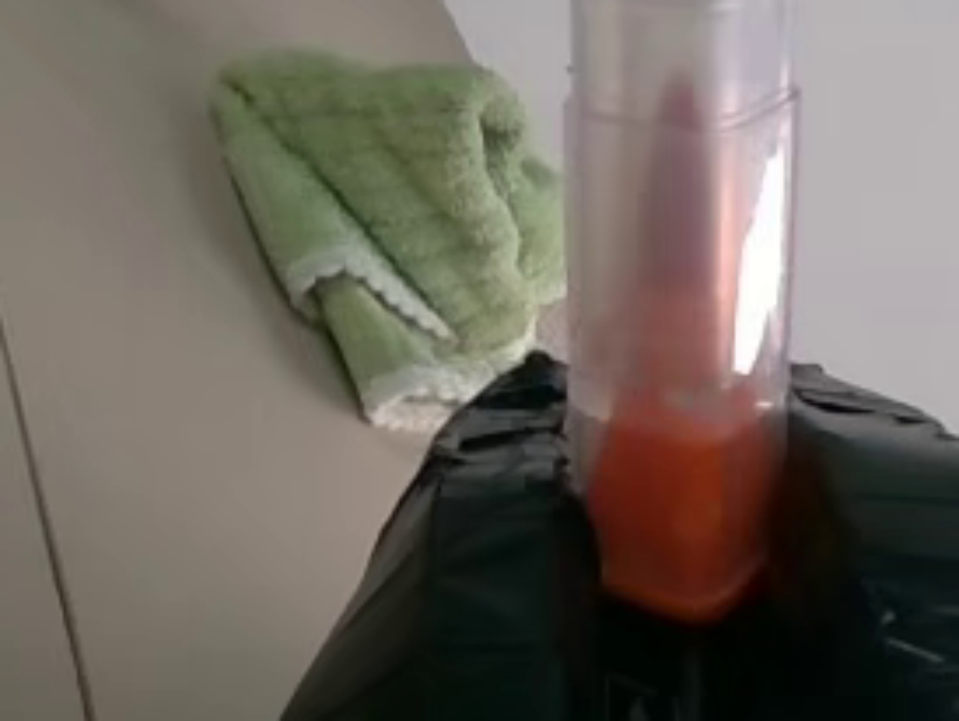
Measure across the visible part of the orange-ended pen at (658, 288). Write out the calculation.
True span ≈ 1.1 cm
Edges: (572, 285), (786, 293)
Span in pixels = √((786 - 572)² + (293 - 285)²) = 214 px
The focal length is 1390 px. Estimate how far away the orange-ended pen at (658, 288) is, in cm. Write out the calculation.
Depth = focal length × true span / span in pixels = 1390 × 1.1 / 214 = 7.1 cm
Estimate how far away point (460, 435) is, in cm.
8.1
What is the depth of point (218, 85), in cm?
44.8
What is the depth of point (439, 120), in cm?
41.0
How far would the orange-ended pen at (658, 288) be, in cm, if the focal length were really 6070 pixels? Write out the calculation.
Depth = focal length × true span / span in pixels = 6070 × 1.1 / 214 = 31.2 cm
